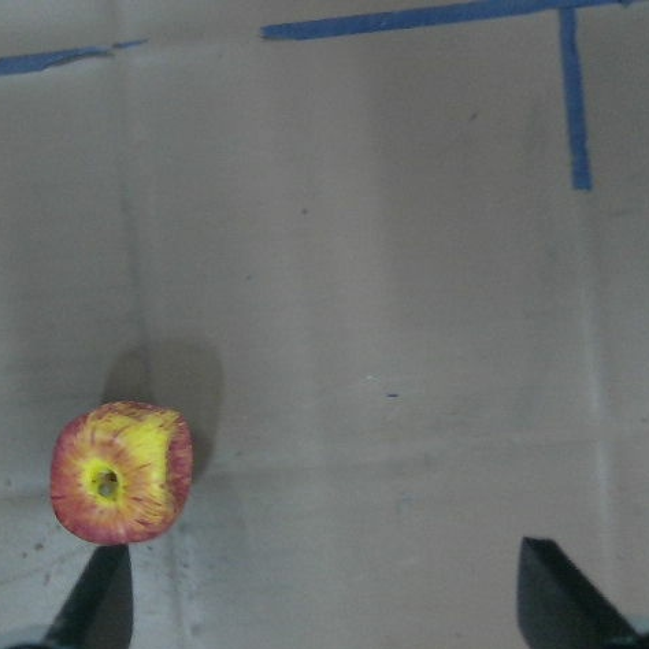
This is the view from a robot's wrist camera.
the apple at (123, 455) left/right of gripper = Left
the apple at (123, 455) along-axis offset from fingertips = 0.13 meters
